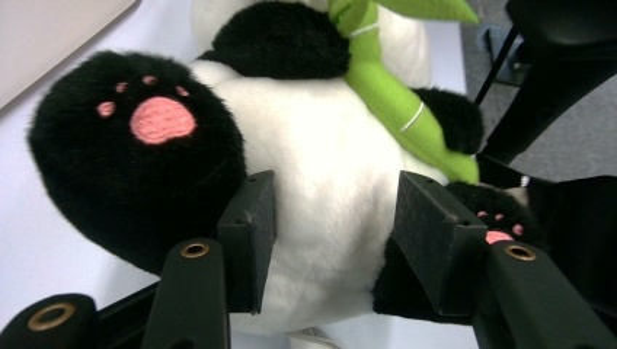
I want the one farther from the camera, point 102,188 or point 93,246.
It's point 93,246.
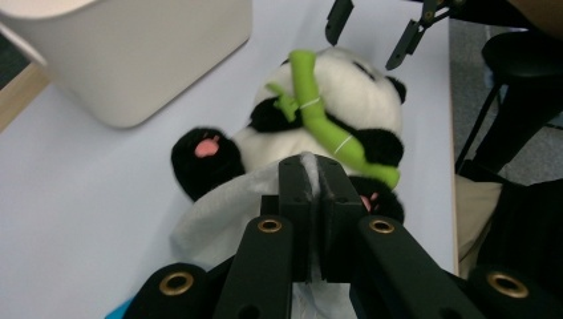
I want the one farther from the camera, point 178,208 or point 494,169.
It's point 494,169.
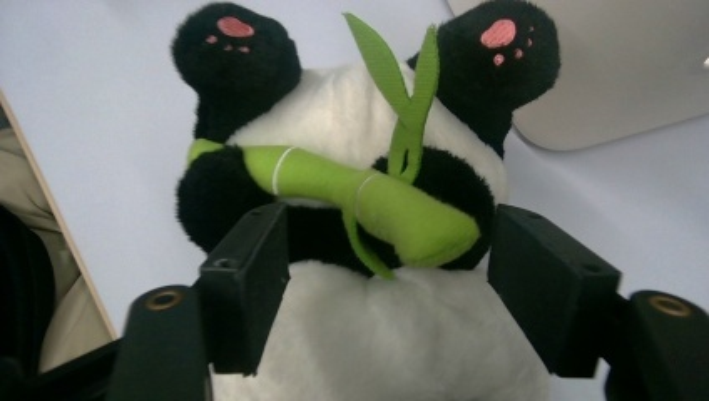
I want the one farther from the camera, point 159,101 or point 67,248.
It's point 67,248.
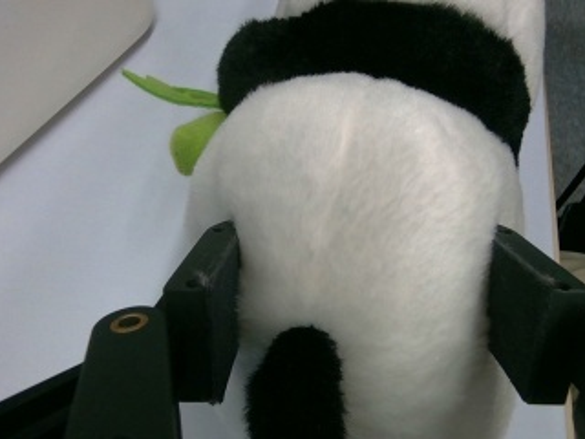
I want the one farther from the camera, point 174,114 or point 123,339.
It's point 174,114.
